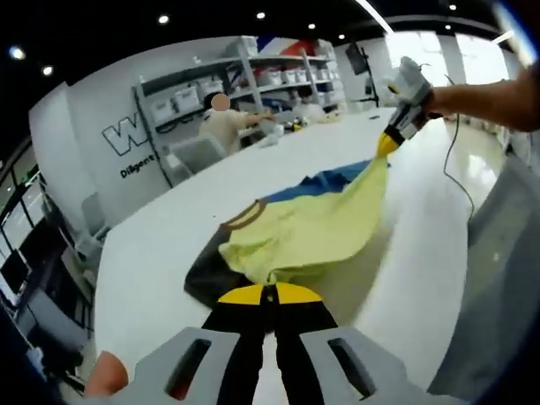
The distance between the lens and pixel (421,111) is 8.5 in.
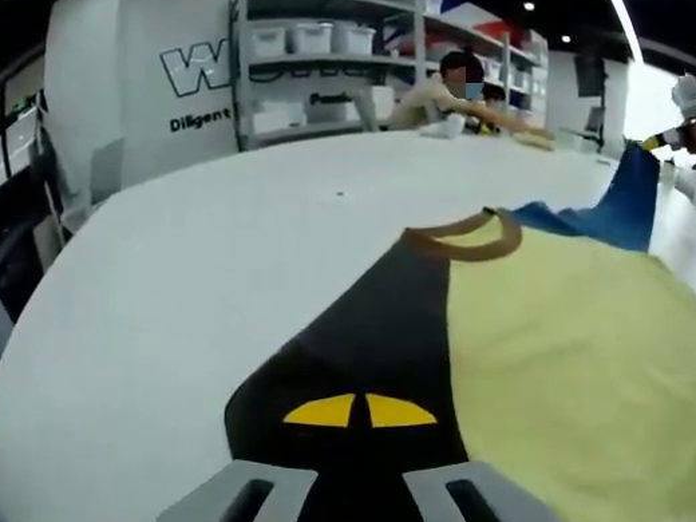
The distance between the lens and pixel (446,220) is 11.4 in.
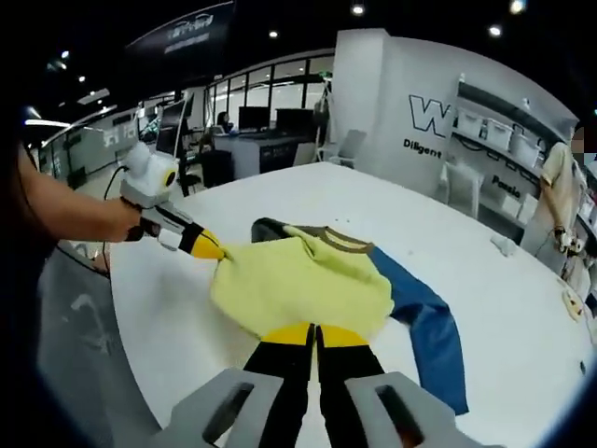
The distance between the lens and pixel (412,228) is 22.3 in.
